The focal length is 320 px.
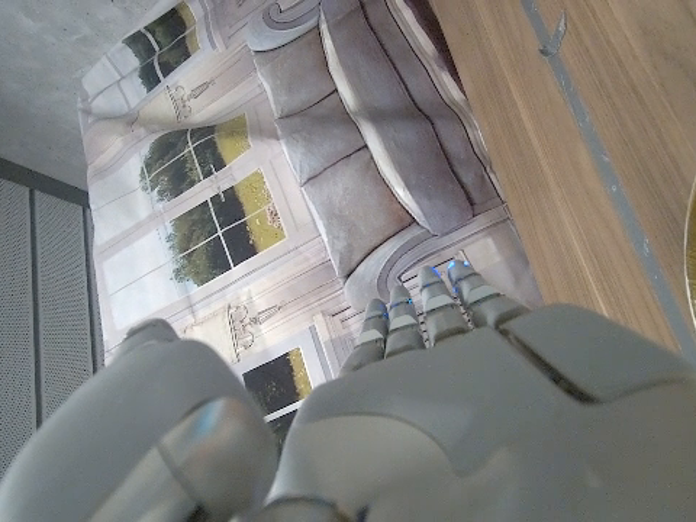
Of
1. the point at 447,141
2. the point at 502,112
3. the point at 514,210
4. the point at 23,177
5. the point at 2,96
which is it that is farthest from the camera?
the point at 23,177

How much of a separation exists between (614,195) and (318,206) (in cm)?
45.6

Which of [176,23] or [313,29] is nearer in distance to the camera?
[313,29]

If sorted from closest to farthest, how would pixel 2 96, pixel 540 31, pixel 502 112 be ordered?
pixel 540 31 < pixel 502 112 < pixel 2 96

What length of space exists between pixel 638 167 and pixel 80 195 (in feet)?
6.588

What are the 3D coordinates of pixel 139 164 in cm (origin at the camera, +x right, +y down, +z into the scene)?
(-48.3, -20.5, 76.4)

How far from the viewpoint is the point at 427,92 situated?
0.646m

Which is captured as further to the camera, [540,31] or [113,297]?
[113,297]

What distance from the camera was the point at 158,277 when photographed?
692mm

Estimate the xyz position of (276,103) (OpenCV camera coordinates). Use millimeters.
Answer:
(-165, -332, 758)

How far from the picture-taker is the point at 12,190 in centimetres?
128.5

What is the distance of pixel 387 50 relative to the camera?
69.8 cm

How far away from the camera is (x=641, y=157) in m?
0.244

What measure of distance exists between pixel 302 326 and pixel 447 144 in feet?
1.335

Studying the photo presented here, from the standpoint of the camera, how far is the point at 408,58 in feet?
2.223

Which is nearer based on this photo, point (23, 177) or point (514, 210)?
point (514, 210)

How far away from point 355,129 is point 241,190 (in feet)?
0.856

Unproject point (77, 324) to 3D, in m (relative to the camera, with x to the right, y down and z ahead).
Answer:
(-1.081, 0.234, 1.300)

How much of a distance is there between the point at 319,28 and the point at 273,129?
0.249 metres

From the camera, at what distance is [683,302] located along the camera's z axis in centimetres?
24.1

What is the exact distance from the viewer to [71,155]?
1395mm

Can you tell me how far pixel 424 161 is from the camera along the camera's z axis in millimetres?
591

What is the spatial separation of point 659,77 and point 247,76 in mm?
787
